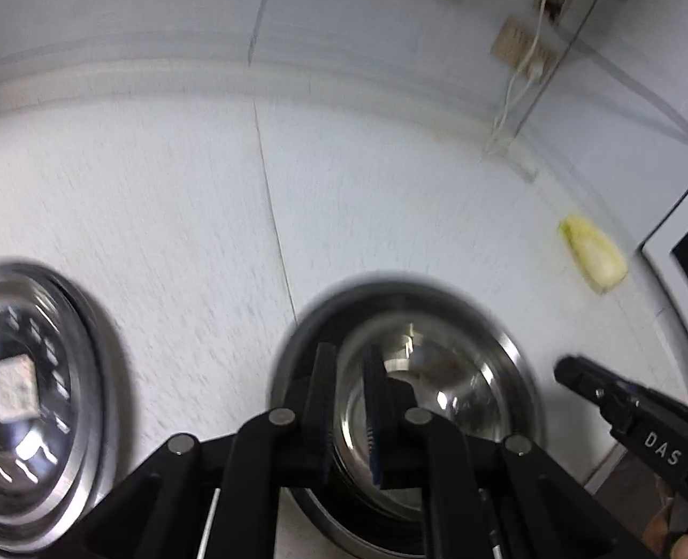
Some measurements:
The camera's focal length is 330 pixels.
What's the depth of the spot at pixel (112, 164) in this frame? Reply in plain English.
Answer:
Depth: 26.5 cm.
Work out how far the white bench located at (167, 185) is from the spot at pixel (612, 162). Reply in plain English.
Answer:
About 69.0 cm.
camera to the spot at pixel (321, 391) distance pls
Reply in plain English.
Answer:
That's 9.2 cm.
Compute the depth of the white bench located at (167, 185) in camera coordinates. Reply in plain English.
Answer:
Maybe 27.2 cm.
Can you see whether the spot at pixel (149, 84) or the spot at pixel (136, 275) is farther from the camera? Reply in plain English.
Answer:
The spot at pixel (149, 84) is further away.
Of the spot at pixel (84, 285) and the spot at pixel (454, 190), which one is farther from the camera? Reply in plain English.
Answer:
the spot at pixel (454, 190)
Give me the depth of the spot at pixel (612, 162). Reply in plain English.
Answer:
Close to 42.3 cm.
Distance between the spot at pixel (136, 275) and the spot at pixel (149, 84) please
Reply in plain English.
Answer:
Straight line: 32.5 cm.
